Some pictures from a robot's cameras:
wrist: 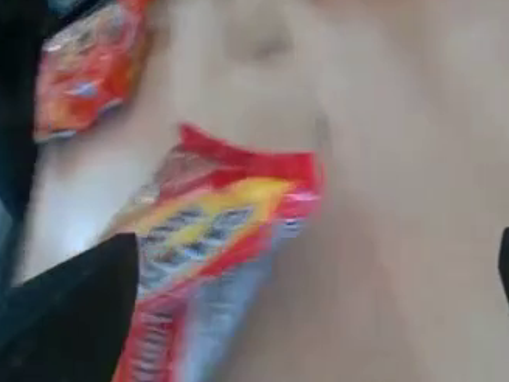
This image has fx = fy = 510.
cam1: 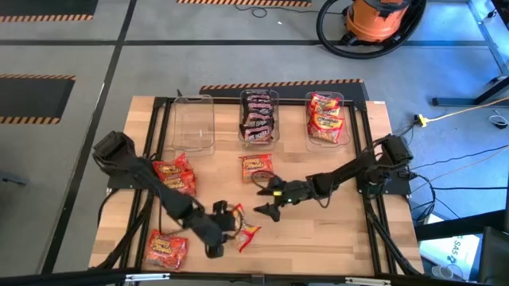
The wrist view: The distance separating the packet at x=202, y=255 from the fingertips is 7.9 centimeters.
